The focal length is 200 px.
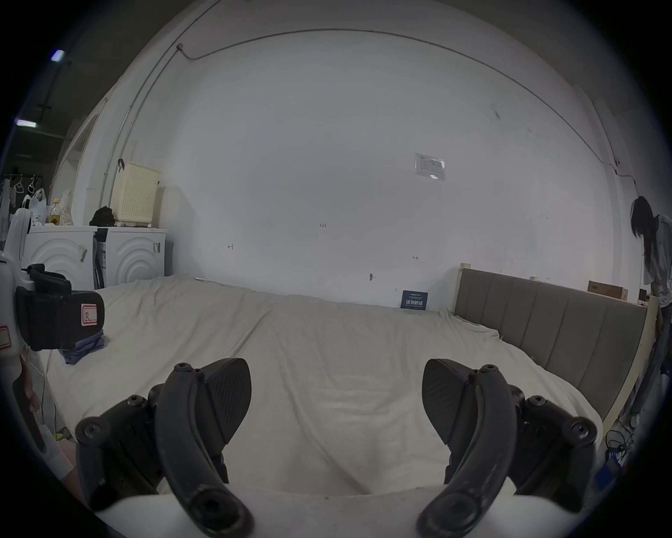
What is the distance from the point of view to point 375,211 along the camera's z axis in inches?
47.41

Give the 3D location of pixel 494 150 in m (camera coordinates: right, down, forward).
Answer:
(1.290, -0.972, 1.085)

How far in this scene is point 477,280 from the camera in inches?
36.11

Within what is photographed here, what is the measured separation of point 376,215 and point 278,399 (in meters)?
1.12

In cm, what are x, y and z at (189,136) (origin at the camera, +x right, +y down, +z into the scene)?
(-132.6, -120.2, 120.5)

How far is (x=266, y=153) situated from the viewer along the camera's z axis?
120.1 cm

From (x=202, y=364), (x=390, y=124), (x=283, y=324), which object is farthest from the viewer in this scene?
(x=390, y=124)

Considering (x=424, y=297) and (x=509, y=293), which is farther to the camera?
(x=424, y=297)

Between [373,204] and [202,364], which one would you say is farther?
[373,204]

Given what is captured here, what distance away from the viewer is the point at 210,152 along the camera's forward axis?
1.22 metres

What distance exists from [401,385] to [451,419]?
44.8 centimetres

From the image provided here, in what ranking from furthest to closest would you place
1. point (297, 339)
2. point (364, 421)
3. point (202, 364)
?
point (297, 339)
point (202, 364)
point (364, 421)

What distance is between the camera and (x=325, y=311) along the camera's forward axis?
37.98 inches

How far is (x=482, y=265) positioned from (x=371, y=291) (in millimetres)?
852

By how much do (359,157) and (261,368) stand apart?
1.28 meters

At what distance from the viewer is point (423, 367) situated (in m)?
0.51

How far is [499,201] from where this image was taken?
1.13 metres

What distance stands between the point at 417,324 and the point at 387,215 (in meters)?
0.68

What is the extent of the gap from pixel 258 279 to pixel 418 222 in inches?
44.08

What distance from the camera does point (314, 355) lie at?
0.55m

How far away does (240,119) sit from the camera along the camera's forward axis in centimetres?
117.4

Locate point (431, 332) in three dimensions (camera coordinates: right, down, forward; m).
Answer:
(0.415, 0.276, 0.778)
